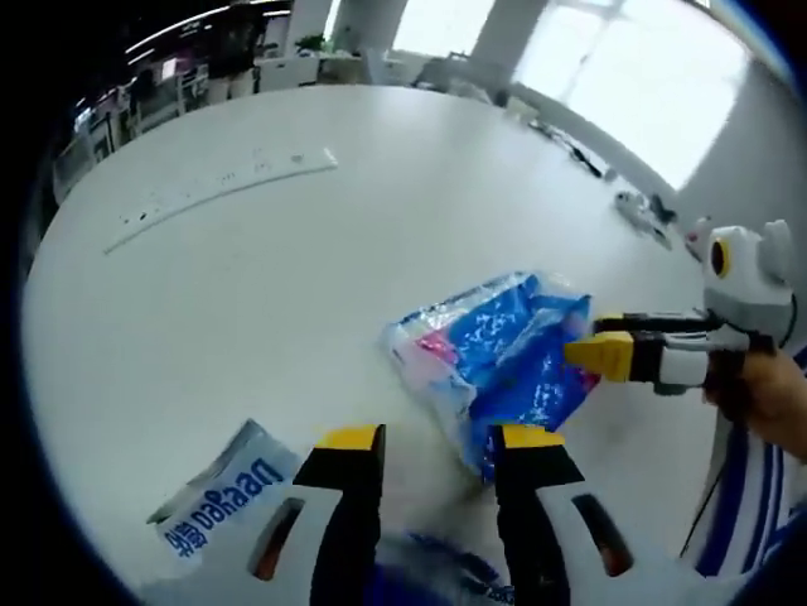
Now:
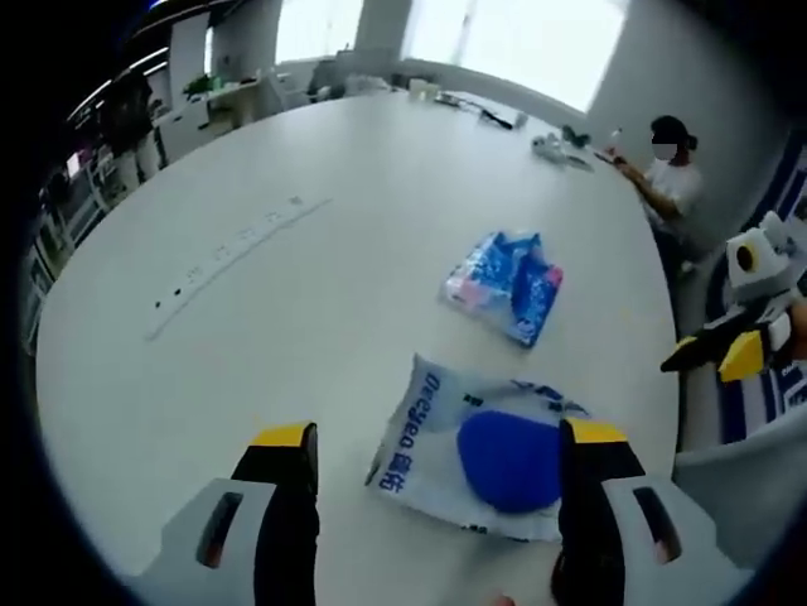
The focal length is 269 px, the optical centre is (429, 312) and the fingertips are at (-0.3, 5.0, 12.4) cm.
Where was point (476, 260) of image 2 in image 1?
[466, 309]
